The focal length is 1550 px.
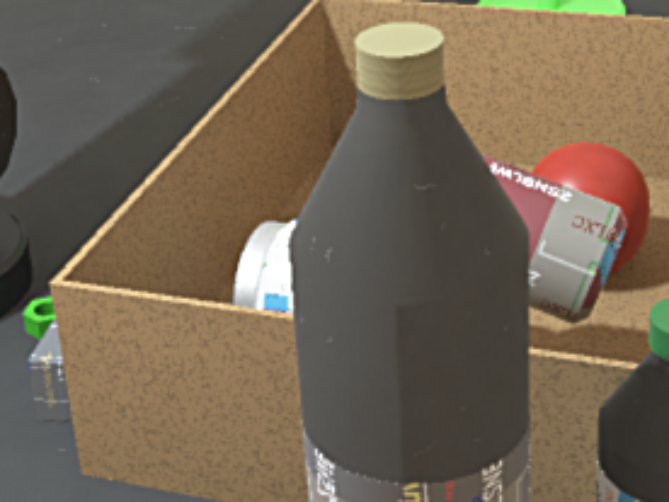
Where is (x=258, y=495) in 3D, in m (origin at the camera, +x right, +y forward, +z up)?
(-0.039, 0.797, -0.125)

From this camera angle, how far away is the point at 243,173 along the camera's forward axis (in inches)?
38.97

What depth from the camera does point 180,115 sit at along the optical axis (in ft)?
3.992

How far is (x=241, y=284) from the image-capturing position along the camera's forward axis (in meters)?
0.854

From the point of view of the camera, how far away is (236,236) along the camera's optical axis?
3.252 ft

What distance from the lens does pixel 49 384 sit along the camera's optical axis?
86.2cm

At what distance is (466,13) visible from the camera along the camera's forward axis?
1.059 metres

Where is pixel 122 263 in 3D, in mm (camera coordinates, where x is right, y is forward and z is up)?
(-115, 838, -7)

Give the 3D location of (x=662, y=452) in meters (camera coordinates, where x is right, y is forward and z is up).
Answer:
(0.129, 0.621, -0.079)

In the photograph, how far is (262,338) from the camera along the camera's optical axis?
2.440ft

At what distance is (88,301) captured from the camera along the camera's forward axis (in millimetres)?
770

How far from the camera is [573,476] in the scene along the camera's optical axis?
2.373ft
